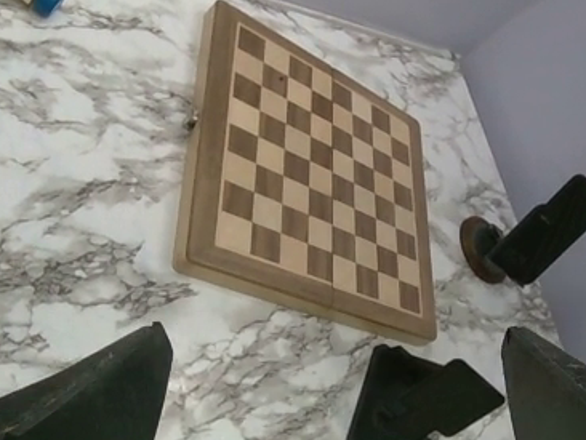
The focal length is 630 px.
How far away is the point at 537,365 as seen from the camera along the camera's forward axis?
0.116 meters

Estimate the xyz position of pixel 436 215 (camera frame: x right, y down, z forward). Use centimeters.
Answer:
(17.8, -0.6, 76.6)

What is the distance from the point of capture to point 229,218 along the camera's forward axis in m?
0.529

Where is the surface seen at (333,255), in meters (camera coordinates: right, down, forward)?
(0.039, 0.033, 0.586)

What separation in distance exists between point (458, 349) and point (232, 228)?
317 mm

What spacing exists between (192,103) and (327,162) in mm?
141

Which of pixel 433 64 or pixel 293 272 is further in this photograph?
pixel 433 64

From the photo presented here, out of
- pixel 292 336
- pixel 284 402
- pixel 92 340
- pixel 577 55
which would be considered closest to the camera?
pixel 92 340

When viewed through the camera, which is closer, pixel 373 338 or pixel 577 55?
pixel 373 338

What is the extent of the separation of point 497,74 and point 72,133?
675mm

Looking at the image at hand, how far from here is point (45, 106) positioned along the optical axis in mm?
499

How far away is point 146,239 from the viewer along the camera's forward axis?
0.502m

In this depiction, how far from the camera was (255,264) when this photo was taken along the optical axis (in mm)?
525

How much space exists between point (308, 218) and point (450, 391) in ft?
0.661

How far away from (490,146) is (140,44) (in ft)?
1.870

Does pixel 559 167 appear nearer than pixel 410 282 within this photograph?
No

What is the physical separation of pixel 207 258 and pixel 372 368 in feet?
0.655

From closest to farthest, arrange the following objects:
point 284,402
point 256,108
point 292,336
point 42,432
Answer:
1. point 42,432
2. point 284,402
3. point 292,336
4. point 256,108

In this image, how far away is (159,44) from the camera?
1.958ft

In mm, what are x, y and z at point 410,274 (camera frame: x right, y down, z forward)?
(123, 57, 646)

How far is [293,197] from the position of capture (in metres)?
0.584

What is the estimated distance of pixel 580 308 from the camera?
0.846 meters

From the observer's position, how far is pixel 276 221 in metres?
0.559
